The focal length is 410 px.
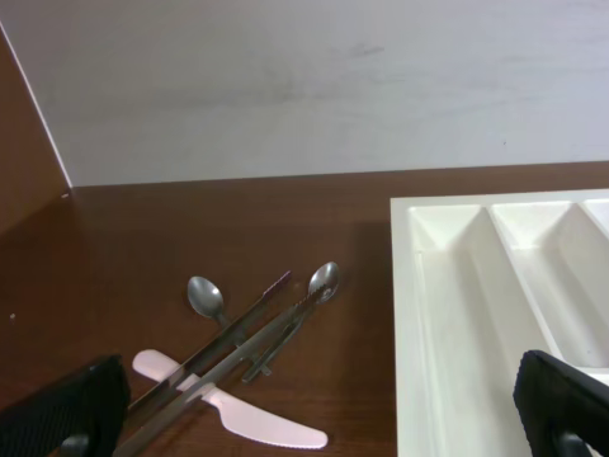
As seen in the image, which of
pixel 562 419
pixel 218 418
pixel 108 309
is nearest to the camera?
pixel 562 419

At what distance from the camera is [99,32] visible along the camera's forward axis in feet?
1.893

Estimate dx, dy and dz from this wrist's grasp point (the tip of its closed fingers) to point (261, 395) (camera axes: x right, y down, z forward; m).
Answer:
(-0.034, 0.084, 0.198)

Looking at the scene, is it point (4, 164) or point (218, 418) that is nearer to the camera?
point (218, 418)

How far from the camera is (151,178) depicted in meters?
0.672

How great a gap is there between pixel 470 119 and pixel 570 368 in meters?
0.525

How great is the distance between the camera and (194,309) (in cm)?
38.5

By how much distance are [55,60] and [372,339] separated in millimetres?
600

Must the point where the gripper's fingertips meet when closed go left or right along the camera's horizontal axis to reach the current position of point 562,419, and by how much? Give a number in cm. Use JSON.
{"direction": "right", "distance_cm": 4.6}

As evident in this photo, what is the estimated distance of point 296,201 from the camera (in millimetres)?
554

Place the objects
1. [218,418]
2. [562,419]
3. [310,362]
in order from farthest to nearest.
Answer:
[310,362] → [218,418] → [562,419]

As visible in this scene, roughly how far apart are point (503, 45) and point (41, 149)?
681 mm

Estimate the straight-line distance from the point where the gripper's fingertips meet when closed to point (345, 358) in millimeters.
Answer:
228

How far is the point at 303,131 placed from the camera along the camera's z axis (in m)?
0.590

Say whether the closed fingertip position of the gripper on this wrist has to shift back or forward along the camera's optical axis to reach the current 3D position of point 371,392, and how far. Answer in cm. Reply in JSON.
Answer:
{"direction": "forward", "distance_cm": 18.7}

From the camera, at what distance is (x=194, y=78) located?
1.903ft

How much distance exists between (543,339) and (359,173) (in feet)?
1.308

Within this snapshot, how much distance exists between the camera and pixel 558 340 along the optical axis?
0.299m

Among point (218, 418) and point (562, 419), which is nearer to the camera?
point (562, 419)

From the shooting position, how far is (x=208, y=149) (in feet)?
2.062

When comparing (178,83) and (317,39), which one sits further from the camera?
(178,83)

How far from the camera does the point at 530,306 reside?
0.869ft

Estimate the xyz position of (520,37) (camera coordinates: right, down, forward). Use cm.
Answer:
(26.4, -23.3, 48.7)

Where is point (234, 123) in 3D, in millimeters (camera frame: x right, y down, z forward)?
(-101, -151, 601)

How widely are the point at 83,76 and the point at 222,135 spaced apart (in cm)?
21.8

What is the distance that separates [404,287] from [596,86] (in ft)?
1.361

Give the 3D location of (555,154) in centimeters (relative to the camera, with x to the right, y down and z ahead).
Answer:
(34.4, -10.2, 54.5)
